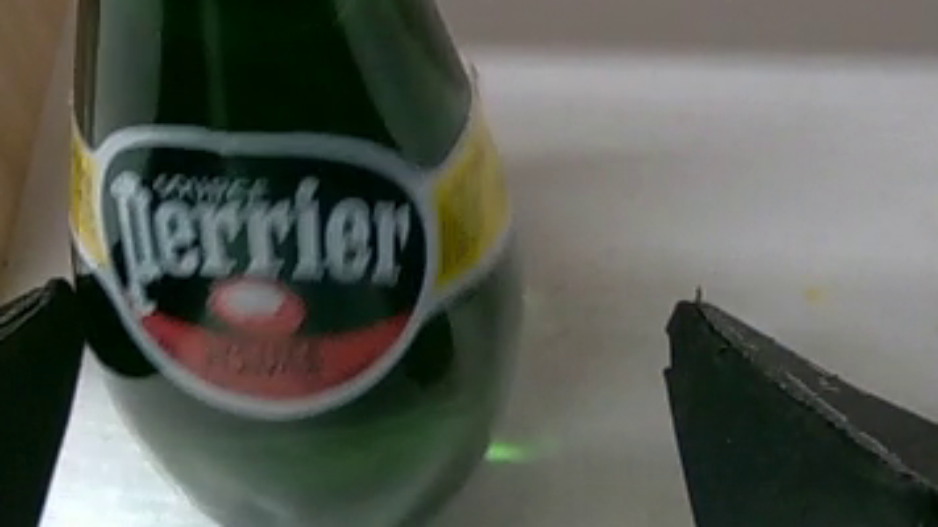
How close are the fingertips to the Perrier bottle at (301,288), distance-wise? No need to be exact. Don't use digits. Three centimetres.
